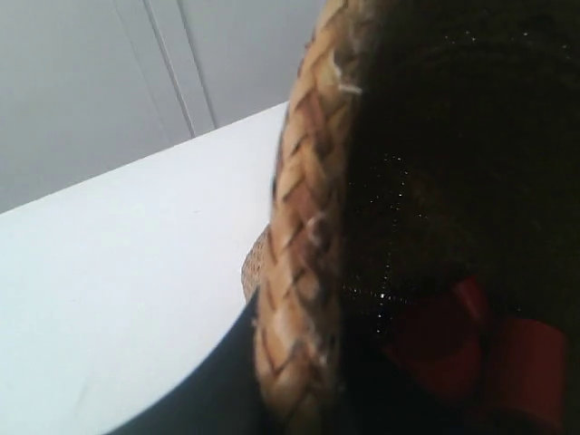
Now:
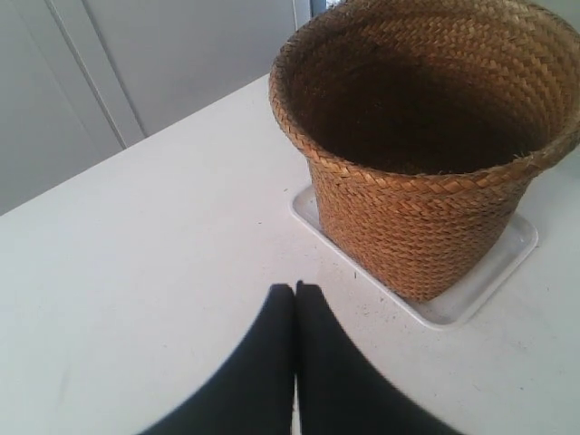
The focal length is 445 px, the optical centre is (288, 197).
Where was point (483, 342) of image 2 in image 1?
out of view
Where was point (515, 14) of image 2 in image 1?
out of view
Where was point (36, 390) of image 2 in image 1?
[52, 402]
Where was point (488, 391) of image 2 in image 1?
out of view
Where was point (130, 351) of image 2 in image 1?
[155, 377]
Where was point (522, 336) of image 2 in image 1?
out of view
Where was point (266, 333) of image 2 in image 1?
on the gripper
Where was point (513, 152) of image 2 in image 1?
out of view
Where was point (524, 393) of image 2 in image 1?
out of view
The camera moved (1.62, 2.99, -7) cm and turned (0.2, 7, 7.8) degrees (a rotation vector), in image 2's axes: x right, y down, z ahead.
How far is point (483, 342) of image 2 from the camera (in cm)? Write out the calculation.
In image 1: out of view, so can't triangulate
Estimated depth ≈ 45.4 cm
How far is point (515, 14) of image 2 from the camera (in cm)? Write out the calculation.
In image 1: out of view, so can't triangulate
Estimated depth ≈ 41.0 cm
